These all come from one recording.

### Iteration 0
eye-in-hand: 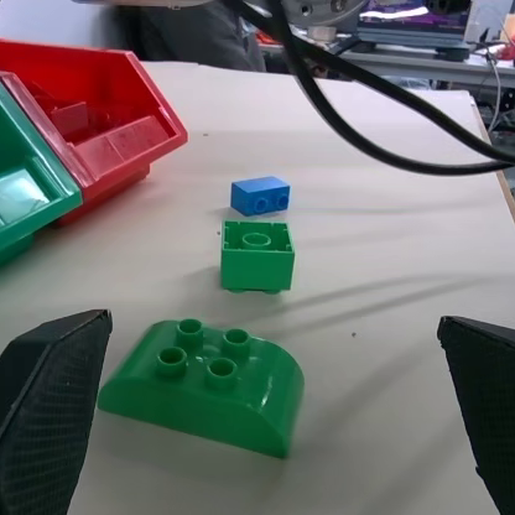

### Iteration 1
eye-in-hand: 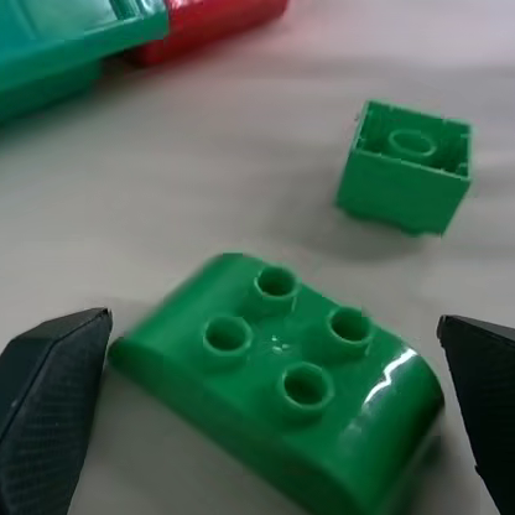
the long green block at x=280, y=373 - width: 3.6 cm
